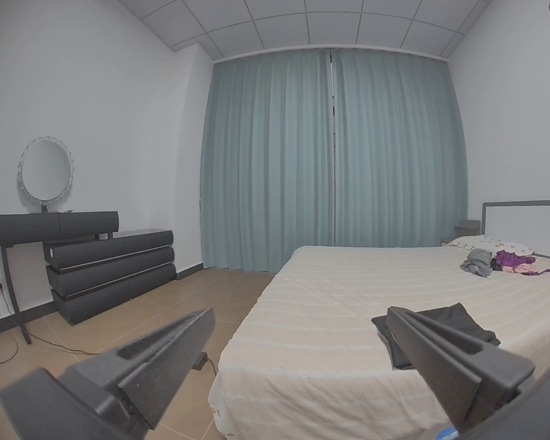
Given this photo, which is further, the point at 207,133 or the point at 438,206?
the point at 207,133

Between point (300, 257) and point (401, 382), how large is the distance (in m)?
1.075

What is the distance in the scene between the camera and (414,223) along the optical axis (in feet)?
5.687

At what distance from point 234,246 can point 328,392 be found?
6.924 feet

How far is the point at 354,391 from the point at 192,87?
9.415 feet

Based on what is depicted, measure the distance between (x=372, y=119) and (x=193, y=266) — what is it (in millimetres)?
2753

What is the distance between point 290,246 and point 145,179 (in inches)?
73.24

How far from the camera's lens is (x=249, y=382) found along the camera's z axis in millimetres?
338

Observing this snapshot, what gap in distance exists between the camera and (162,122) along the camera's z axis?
1.967 metres

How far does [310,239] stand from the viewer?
6.685 feet

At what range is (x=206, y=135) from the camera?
7.605 feet

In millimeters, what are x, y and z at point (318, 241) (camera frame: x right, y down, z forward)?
(467, 238, 2001)

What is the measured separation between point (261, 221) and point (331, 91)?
1.753m

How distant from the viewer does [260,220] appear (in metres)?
2.195

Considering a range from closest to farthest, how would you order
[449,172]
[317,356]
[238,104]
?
1. [317,356]
2. [449,172]
3. [238,104]

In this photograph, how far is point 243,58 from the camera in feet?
7.076

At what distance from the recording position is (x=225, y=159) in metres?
2.265

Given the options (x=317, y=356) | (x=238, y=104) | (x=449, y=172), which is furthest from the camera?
(x=238, y=104)

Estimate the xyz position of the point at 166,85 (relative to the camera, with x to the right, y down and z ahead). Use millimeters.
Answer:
(-1433, -1687, 1949)

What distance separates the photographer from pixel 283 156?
2074 millimetres

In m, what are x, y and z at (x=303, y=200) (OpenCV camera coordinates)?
(0.313, -0.219, 2.038)

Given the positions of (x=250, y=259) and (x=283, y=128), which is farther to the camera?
(x=250, y=259)
